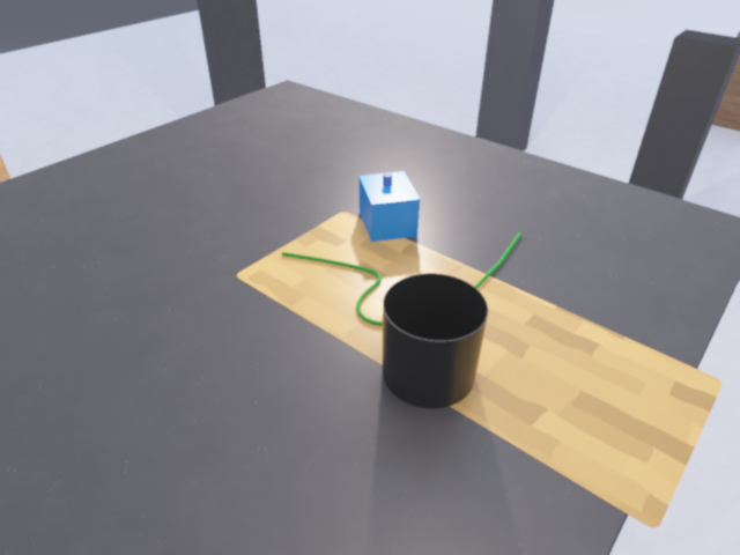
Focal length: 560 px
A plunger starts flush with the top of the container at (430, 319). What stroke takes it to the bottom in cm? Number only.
9.0
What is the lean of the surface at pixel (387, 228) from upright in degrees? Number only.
0
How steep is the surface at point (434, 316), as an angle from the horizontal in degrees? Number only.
89
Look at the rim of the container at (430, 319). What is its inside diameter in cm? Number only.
9.6
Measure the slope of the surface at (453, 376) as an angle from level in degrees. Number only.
89
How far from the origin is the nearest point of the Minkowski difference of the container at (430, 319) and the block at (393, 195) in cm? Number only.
19.8
